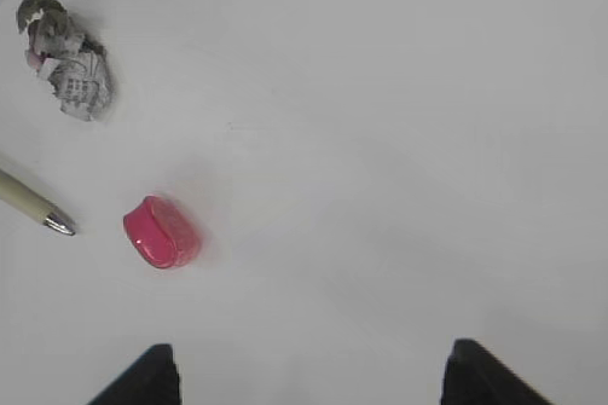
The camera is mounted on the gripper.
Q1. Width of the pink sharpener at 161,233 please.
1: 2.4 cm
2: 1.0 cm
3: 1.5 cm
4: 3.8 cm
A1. 4

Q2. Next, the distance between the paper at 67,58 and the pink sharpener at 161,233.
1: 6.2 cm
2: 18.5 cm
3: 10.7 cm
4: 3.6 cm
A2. 3

